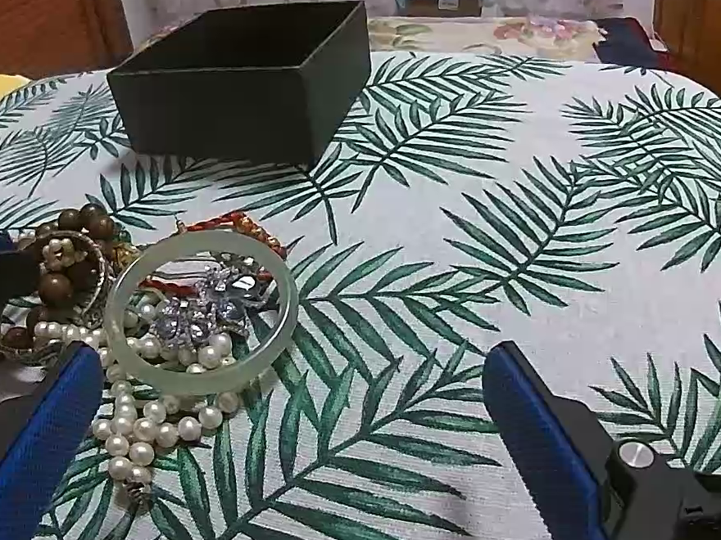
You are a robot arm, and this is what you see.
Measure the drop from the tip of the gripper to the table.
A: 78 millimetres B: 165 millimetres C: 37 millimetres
C: 37 millimetres
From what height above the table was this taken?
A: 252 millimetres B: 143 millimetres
B: 143 millimetres
